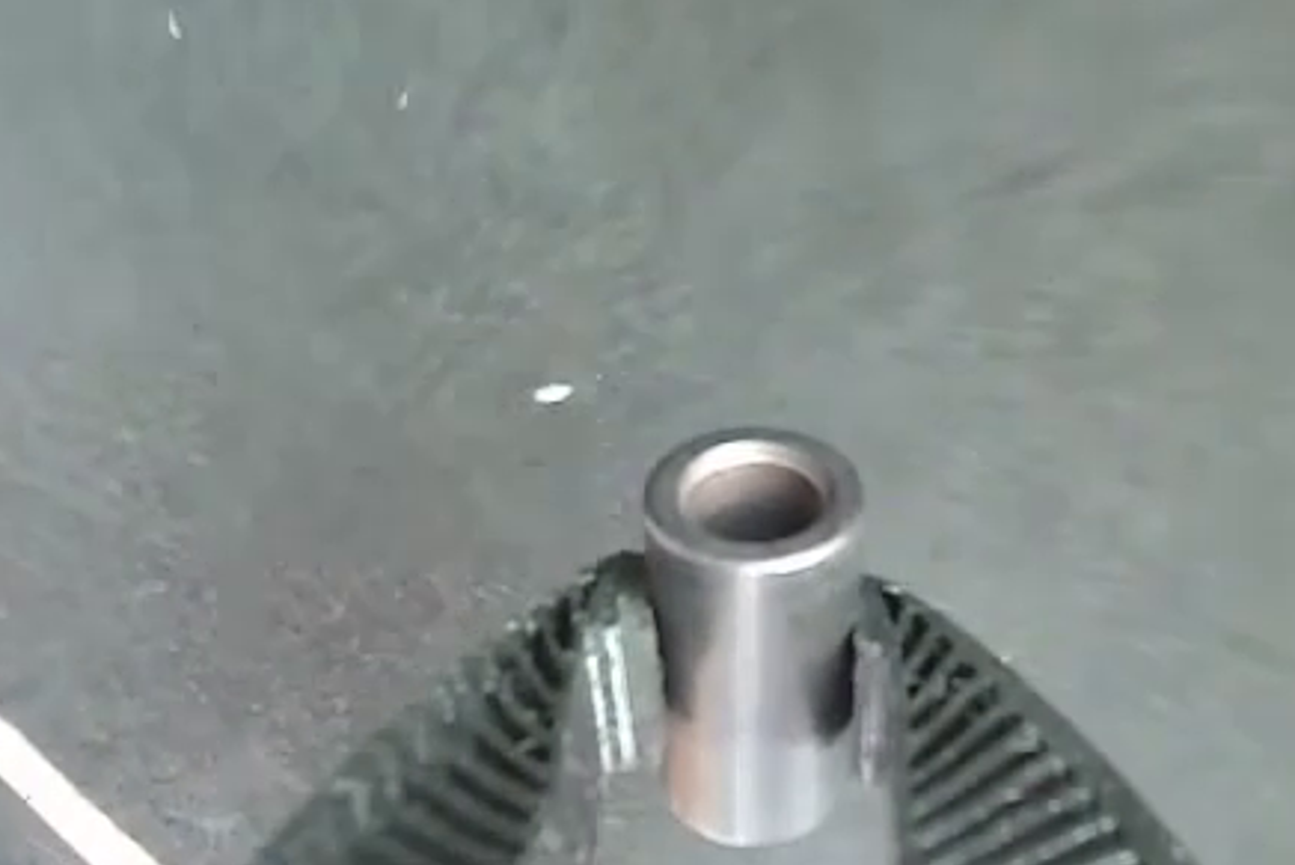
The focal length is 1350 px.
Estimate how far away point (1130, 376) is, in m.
0.180
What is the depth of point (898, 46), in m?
0.159
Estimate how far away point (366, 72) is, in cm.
16.0
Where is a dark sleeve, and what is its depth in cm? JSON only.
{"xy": [755, 655], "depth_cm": 11.8}
